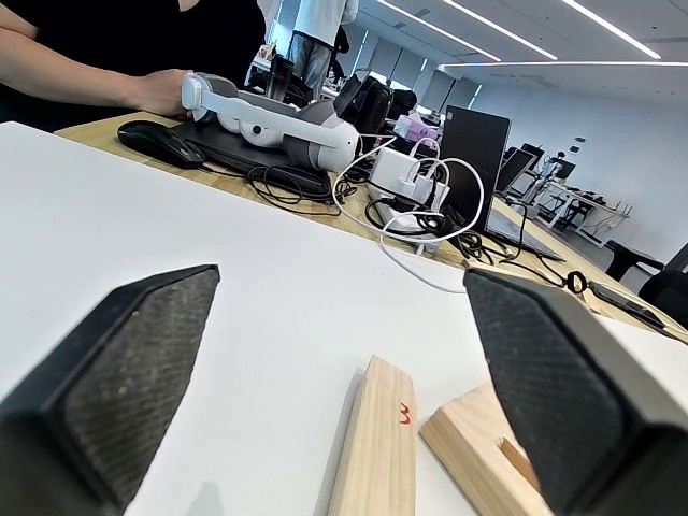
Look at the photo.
[request] When you look at this picture and think about how far things are from the camera, which would you say is nearer, point column 45, row 68 or point column 395, row 286?
[reply] point column 395, row 286
[request] When you look at this picture and think about how far things are from the camera, which would you say is nearer, point column 27, row 320 or point column 547, row 252?
[reply] point column 27, row 320
[request] When you look at this picture and think about how far things are from the camera, which would you say is nearer, point column 274, row 456 or point column 22, row 38?
[reply] point column 274, row 456
[request] i need the depth for point column 511, row 484
Report lengths in centimeters. Just the number.
[reply] 17
[request] How much distance lies between point column 22, row 38 and point column 395, row 286, point to point, in centimeters? Just the number.
[reply] 64
[request] How far off is point column 27, row 320 from point column 45, row 68, in centimeters? Just the number.
[reply] 49
